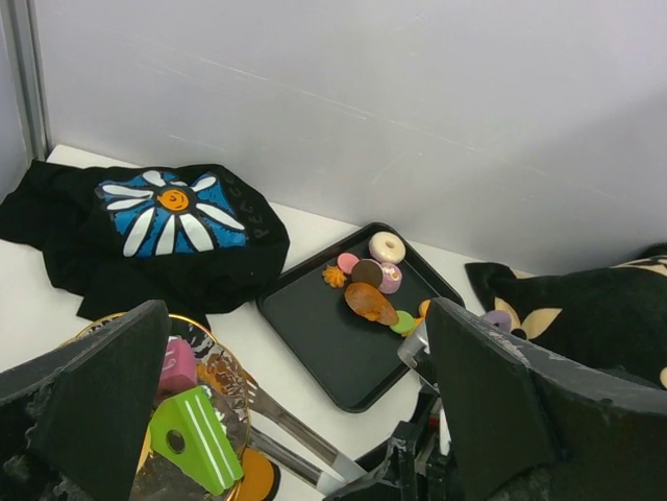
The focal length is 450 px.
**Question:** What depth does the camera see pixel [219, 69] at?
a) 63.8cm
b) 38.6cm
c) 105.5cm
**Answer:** a

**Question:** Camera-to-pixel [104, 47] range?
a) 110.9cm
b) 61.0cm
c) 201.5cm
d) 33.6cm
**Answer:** b

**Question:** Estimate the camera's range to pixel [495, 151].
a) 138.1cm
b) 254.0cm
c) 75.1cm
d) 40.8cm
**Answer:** c

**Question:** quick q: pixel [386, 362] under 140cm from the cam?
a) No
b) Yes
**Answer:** b

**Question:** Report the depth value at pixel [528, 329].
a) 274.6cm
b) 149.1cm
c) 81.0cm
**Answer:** c

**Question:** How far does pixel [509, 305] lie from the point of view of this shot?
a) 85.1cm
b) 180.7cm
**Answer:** a

